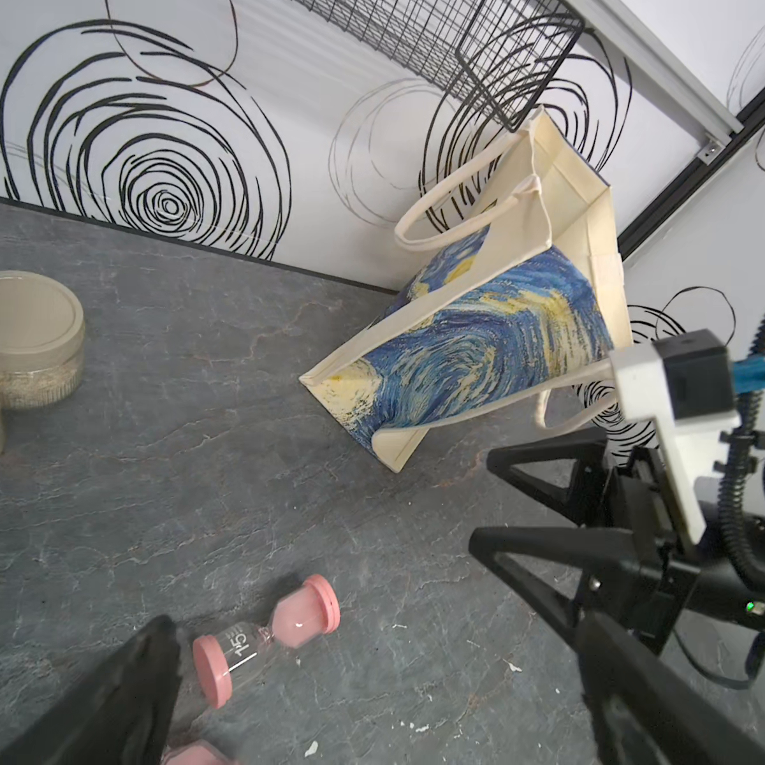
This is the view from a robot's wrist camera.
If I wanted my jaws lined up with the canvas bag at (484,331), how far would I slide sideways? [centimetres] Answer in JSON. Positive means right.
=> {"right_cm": 10.5}
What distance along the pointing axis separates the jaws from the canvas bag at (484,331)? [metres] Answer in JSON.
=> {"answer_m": 0.332}
